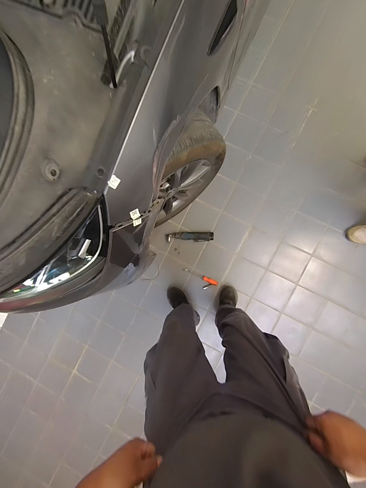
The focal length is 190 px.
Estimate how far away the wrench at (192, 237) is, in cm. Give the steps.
Opposite edges: (165, 236), (213, 237)
Actual size parallel to the image plane ~ 32.3 cm
Size in the image = sqrt((213 - 165)**2 + (237 - 236)**2) = 48 px
Depth = focal length * actual size / size in the image = 190 * 32.3 / 48 = 127.9 cm
